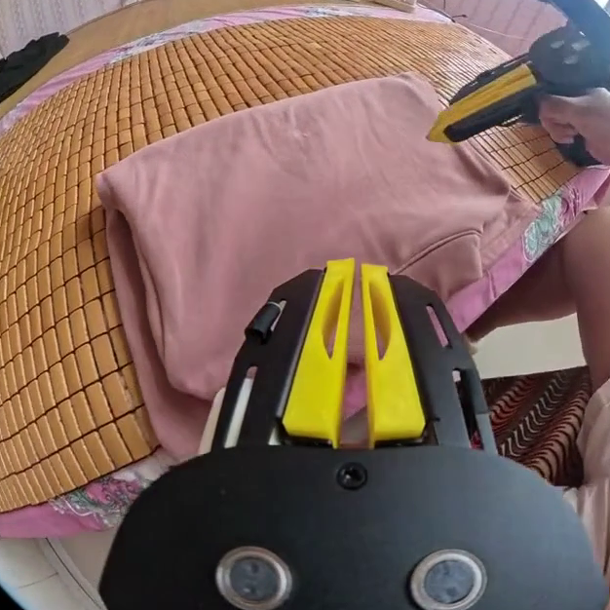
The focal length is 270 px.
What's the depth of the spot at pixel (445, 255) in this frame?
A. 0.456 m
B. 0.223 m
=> B
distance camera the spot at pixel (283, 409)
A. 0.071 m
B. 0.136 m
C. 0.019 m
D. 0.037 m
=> A
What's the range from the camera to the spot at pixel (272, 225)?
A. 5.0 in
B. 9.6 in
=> B
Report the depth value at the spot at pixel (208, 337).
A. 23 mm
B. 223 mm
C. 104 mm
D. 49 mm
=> B
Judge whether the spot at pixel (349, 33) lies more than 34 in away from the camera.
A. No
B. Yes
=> A
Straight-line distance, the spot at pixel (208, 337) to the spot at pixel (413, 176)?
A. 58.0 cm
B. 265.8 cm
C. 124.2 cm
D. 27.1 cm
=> D
